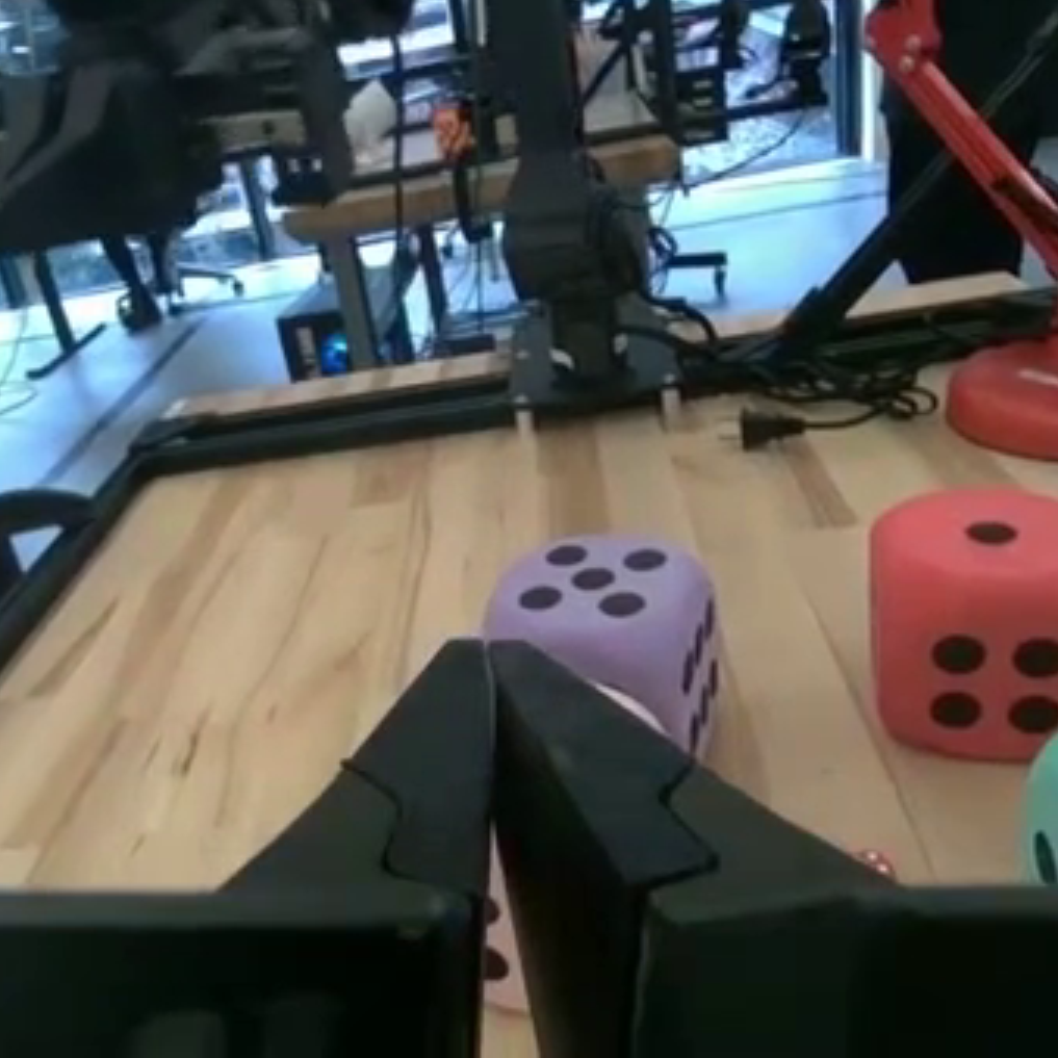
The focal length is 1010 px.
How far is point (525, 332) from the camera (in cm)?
85.9
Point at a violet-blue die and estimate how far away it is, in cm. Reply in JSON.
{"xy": [607, 600], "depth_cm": 38.5}
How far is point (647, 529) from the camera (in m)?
0.590
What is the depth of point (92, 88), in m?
0.341
